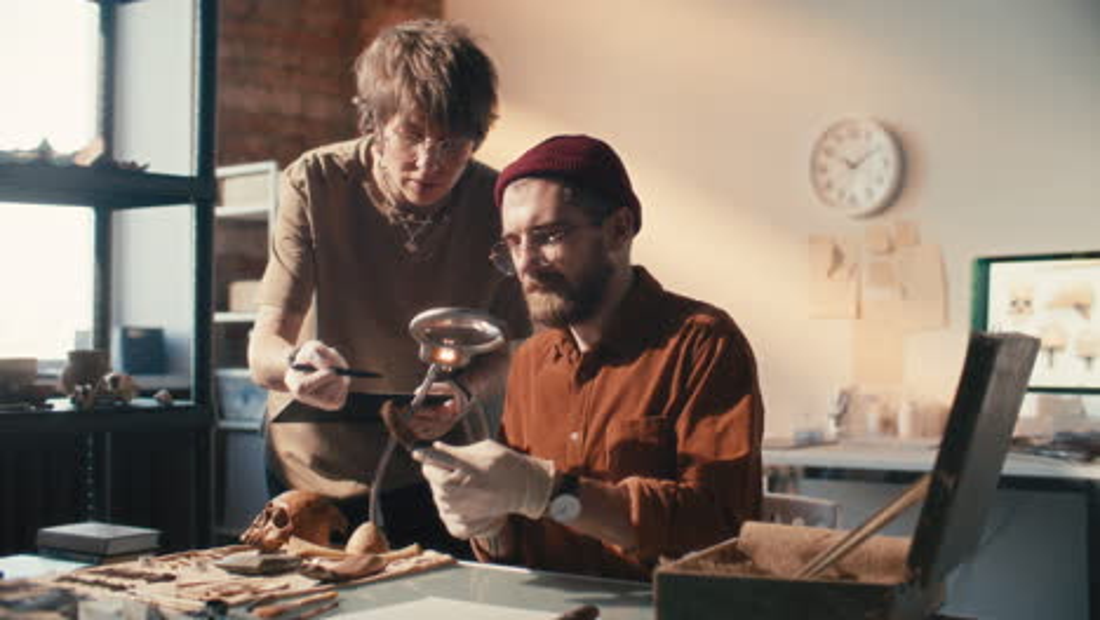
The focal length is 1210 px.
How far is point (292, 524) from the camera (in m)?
1.65
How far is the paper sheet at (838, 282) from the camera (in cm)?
437.5
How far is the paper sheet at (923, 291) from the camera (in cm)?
418.4
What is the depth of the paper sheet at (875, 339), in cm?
426.6
